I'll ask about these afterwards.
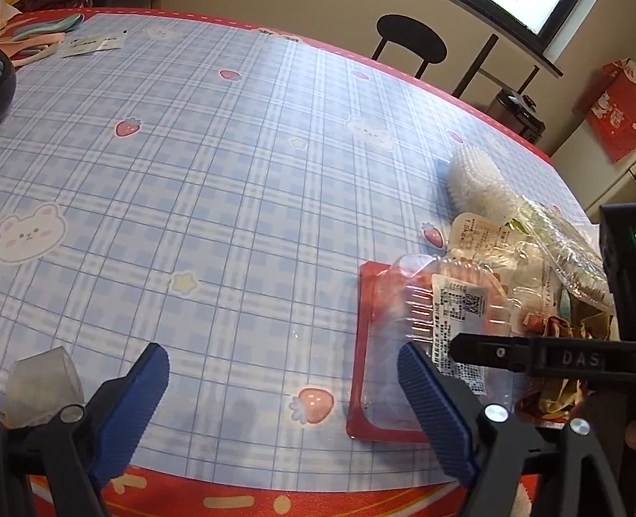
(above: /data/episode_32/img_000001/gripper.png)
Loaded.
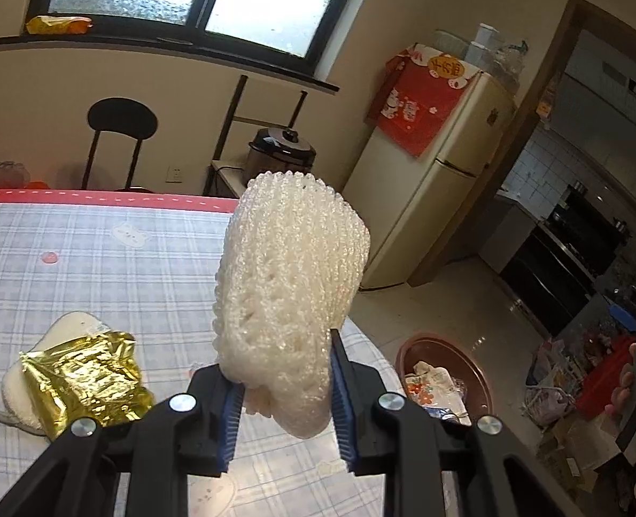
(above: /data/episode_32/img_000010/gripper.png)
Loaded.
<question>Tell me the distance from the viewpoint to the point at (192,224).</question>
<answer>53.9 cm</answer>
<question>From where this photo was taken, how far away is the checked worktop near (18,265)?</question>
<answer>30.5 cm</answer>
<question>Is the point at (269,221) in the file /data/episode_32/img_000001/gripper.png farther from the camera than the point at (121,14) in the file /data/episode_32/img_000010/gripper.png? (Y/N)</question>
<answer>N</answer>
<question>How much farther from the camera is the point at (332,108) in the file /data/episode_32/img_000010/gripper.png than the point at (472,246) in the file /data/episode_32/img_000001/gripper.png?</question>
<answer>134.7 cm</answer>
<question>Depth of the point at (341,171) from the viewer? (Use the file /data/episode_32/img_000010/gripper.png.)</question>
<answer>199.8 cm</answer>
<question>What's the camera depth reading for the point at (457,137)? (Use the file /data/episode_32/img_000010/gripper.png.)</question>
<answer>136.2 cm</answer>
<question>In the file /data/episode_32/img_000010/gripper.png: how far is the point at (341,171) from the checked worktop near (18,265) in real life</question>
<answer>186.3 cm</answer>
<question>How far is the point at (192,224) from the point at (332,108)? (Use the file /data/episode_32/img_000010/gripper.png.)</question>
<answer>136.3 cm</answer>
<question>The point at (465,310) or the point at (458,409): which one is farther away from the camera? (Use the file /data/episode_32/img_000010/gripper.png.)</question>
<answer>the point at (465,310)</answer>
